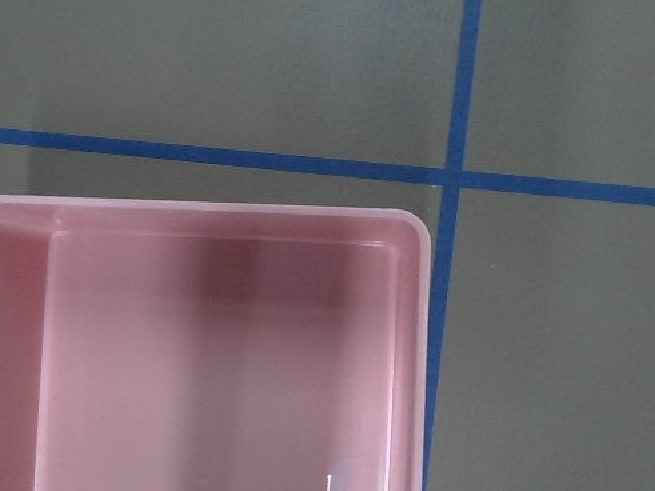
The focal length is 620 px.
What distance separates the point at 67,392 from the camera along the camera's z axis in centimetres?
38.6

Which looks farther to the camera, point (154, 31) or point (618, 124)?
point (154, 31)

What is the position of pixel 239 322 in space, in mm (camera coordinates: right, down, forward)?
(-54, 47, 378)

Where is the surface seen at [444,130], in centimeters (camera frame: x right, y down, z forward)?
(7.0, -6.9, 37.5)

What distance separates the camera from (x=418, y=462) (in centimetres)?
26.8

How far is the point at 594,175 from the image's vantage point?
0.37m

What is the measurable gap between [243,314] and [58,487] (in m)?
0.16

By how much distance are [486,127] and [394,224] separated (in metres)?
0.12

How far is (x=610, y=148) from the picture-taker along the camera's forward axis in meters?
0.37

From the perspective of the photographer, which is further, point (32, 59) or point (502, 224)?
point (32, 59)

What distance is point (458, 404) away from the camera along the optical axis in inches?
14.47

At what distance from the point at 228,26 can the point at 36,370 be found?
0.824 ft

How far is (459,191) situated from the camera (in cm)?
37.3

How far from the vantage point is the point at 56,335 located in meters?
0.39

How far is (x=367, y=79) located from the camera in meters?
0.38

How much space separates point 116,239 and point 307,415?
162 mm

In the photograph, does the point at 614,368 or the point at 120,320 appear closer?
the point at 614,368

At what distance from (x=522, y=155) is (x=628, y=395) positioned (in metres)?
0.15

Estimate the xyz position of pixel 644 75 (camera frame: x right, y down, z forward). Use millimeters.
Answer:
(182, -98, 366)

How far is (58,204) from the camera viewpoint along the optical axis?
290 mm

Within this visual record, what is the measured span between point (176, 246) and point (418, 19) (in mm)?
203
